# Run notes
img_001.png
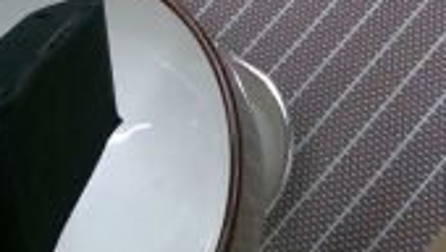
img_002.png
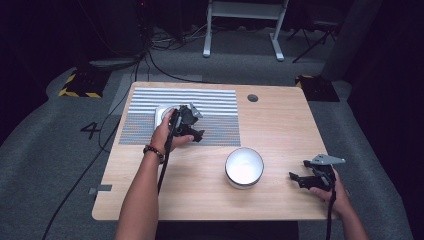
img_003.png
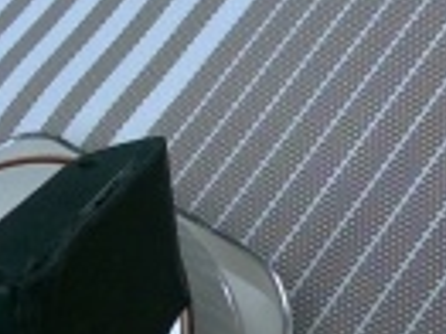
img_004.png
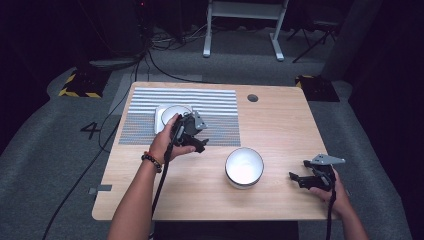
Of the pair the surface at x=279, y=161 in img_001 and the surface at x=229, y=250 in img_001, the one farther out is the surface at x=279, y=161 in img_001.
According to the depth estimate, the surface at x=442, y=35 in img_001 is 186 millimetres from the camera.
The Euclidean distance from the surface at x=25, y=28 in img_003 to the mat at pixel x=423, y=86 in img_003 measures 190 millimetres.
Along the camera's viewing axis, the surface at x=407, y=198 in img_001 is 178 millimetres out.
